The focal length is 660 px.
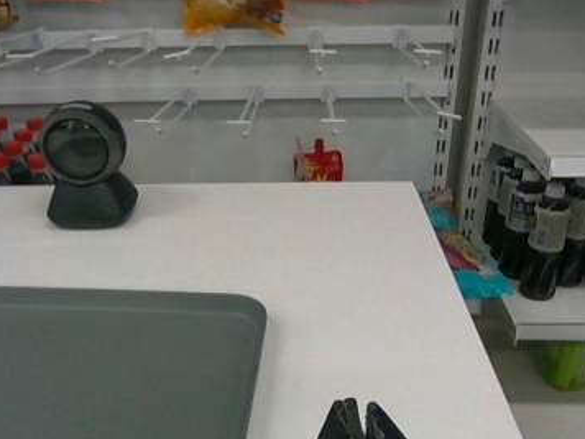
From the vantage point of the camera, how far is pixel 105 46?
1220 millimetres

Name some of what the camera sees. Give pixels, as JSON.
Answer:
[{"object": "tray", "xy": [0, 408]}]

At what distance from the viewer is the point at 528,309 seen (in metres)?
1.13

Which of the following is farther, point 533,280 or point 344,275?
point 533,280

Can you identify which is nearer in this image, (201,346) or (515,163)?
(201,346)

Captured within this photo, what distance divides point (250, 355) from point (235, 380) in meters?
0.03

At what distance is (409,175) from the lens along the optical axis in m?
1.35

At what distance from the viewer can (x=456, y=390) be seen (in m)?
0.49

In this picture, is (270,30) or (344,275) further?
(270,30)

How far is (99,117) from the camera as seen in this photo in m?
0.70

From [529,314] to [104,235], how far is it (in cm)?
74.3

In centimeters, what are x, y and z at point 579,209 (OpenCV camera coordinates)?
(49.1, -1.6, 112.6)

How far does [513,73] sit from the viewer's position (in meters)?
1.26

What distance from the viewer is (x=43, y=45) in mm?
1210

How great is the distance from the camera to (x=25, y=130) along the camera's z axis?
1.19 metres

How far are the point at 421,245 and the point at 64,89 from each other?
839 millimetres

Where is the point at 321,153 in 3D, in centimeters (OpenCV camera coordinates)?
(5.4, -12.5, 127.3)

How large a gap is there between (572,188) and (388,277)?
0.62 metres
